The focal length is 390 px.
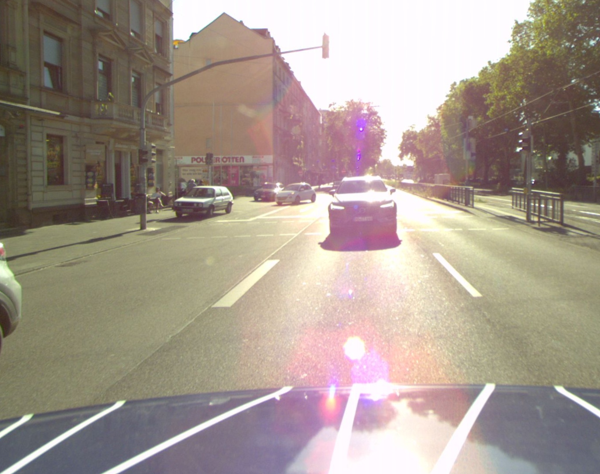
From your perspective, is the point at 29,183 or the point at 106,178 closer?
the point at 29,183

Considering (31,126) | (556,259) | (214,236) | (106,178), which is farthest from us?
(106,178)

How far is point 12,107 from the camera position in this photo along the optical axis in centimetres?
1335

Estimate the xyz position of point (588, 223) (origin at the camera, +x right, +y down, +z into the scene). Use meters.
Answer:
(9.71, -0.42, 12.03)

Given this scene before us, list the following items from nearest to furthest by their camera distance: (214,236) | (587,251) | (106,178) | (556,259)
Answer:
(556,259)
(587,251)
(214,236)
(106,178)

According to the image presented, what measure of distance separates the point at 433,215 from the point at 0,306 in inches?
600

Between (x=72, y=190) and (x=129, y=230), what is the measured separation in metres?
3.29

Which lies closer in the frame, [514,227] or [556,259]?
[556,259]

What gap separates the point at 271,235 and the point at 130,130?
9.38 m

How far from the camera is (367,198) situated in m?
10.9

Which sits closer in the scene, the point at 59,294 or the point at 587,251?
the point at 59,294

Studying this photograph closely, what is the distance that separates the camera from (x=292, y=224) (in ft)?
51.3

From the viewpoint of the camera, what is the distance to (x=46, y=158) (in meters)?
15.4

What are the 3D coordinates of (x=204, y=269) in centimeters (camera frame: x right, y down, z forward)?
(-184, 60, 846)

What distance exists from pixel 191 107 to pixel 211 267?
47.6 metres

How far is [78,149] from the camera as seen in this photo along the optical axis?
54.3ft

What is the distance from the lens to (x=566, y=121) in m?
36.1

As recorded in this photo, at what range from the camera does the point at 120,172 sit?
19.8 meters

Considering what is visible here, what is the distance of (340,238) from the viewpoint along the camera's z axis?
11474 millimetres

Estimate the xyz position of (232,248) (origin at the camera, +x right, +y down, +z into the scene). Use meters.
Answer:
(-1.68, 0.25, 10.90)

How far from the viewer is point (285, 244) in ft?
35.8

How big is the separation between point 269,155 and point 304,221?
34565 millimetres

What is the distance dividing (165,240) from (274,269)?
6.20 m
